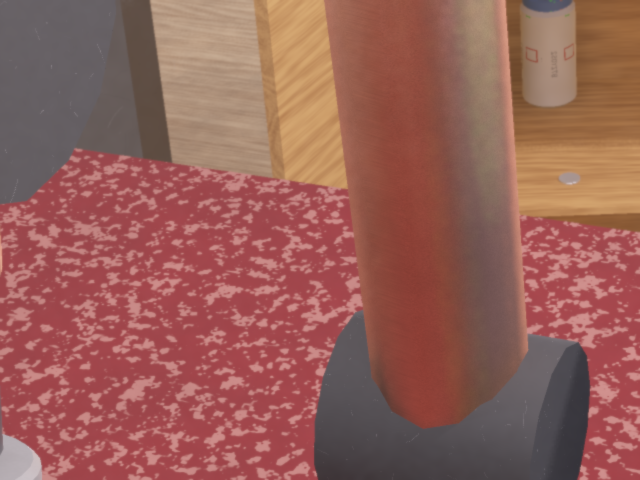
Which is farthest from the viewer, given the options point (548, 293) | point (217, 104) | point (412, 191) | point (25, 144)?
point (217, 104)

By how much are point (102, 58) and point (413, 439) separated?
39.8cm

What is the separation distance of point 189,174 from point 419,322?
571 millimetres

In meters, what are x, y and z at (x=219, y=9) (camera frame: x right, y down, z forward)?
(-0.174, -0.400, 3.485)

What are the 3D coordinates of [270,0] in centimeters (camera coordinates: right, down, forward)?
(-4.3, -21.0, 175.9)

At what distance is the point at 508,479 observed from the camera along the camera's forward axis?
0.848 metres

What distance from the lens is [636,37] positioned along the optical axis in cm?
246.6

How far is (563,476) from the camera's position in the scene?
89.7 cm

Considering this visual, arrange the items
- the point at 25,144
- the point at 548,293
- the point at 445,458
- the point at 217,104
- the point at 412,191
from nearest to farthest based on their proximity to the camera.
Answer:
the point at 25,144
the point at 412,191
the point at 445,458
the point at 548,293
the point at 217,104

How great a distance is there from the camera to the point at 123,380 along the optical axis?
3.855 ft

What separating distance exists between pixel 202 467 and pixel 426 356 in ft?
0.966

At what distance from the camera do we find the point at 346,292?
4.053 ft

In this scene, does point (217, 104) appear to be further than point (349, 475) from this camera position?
Yes

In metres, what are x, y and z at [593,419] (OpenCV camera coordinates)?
(0.151, 0.099, 1.107)

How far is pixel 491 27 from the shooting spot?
758mm

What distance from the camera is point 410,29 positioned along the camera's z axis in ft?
2.436

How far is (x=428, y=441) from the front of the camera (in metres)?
0.859

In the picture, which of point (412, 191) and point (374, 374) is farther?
point (374, 374)

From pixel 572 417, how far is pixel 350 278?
1.208 feet

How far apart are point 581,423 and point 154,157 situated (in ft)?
4.487

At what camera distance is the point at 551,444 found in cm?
86.9

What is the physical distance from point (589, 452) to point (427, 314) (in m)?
0.292

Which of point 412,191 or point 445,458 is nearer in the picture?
point 412,191
